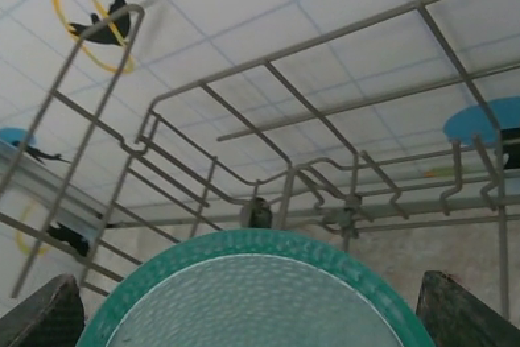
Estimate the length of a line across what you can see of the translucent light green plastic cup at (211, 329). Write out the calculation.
Actual span ≈ 5.3 cm
Opposite edges: (85, 329), (424, 329)
Apparent span = 424 − 85 = 339 px
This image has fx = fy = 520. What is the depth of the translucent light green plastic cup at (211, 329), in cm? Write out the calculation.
Depth = focal length × actual span ÷ apparent span = 520 × 5.3 ÷ 339 = 8.1 cm
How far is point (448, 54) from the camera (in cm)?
30.3
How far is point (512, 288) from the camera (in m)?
0.322
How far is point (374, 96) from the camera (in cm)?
37.6
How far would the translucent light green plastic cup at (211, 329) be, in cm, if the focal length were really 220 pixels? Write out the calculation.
Depth = focal length × actual span ÷ apparent span = 220 × 5.3 ÷ 339 = 3.4 cm
